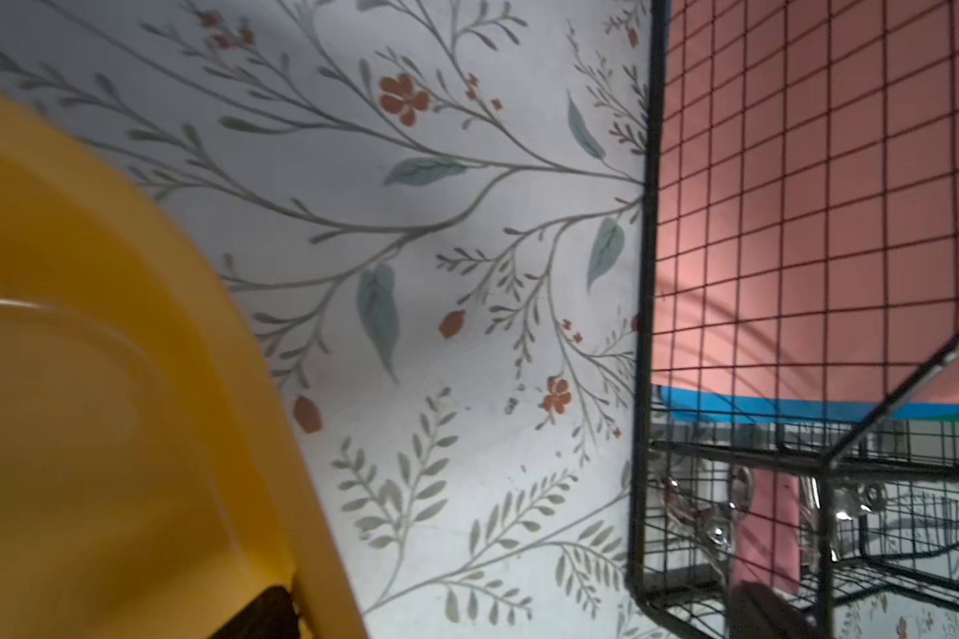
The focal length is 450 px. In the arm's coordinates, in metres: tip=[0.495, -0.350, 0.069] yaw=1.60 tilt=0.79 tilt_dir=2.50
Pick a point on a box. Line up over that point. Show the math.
Box: at (42, 368)
Spot straight below the gripper: (425, 548)
Offset right in the image ≈ -0.088 m
Offset up in the image ≈ 0.048 m
Image right, in the arm's axes = (cos(yaw), sin(yaw)) = (cos(1.60), sin(1.60)) = (-0.029, 1.000)
Image up, in the arm's axes = (-sin(yaw), cos(yaw)) = (-1.000, -0.029)
Move = offset right · image right + offset up · image up = -0.088 · (-0.029, 1.000) + 0.048 · (-1.000, -0.029) = (-0.045, -0.089) m
New position = tip + move = (0.495, -0.350) + (-0.045, -0.089) = (0.450, -0.439) m
Length of the move = √((-0.045)² + (-0.089)²) = 0.100 m
Already lined up (within 0.02 m)? 0.100 ≥ 0.02, so no
